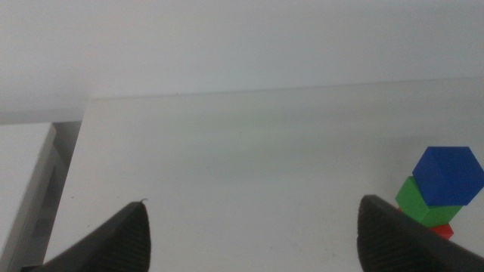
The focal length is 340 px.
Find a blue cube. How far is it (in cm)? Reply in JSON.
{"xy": [448, 172], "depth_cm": 37.3}
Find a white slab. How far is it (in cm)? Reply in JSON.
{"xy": [252, 165], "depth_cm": 57.1}
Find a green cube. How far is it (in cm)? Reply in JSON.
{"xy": [431, 215], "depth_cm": 41.4}
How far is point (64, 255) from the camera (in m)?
0.08
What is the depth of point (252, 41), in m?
0.63
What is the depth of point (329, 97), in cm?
68.9
